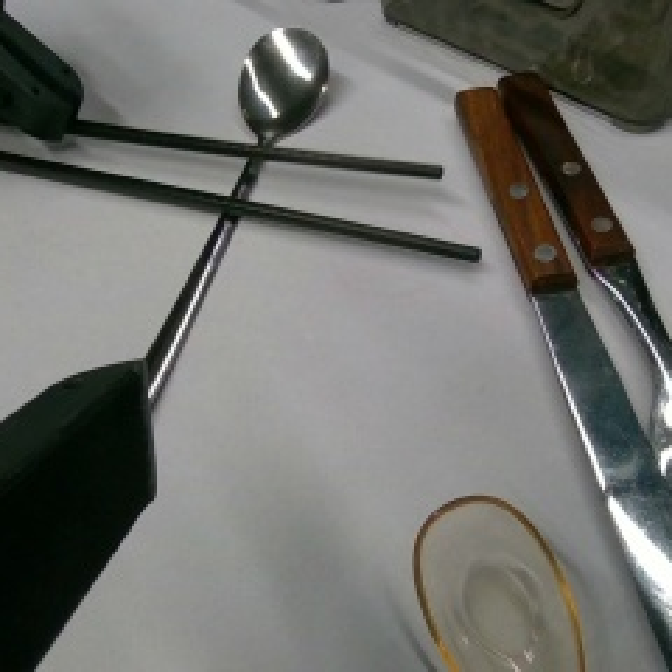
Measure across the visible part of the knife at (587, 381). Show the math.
True size ≈ 1.3 cm
Edge pixels: (564, 390), (614, 372)
Apparent size = sqrt((614 - 564)^2 + (390 - 372)^2) = 53 px
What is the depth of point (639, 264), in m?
0.17
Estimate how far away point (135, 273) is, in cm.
19.3
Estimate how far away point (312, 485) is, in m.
0.14
